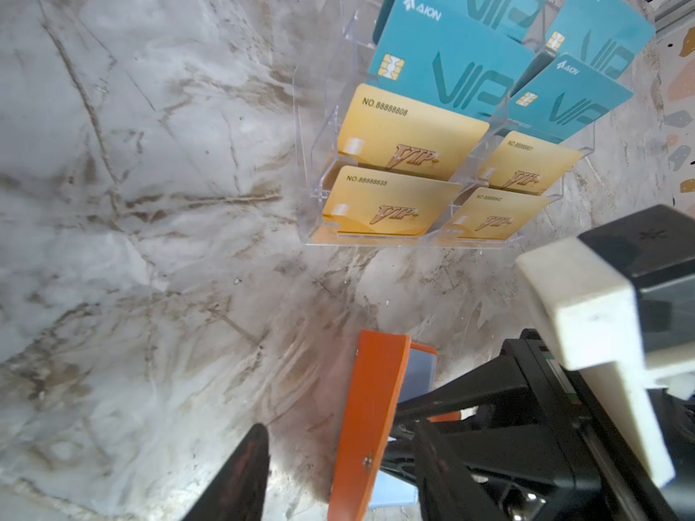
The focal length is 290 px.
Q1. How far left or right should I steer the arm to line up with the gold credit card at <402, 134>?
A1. 3.4 cm right

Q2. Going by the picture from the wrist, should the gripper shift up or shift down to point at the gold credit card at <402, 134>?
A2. Up

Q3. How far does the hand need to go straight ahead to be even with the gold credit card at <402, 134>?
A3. Approx. 10.4 cm

